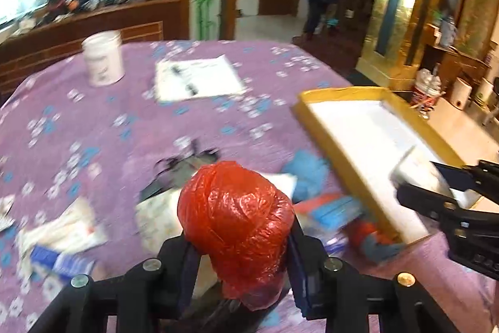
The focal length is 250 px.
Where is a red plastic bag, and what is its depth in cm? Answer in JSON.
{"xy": [232, 214], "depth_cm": 8.6}
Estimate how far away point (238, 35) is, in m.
3.33
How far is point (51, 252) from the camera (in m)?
0.16
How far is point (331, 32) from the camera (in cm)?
305.3
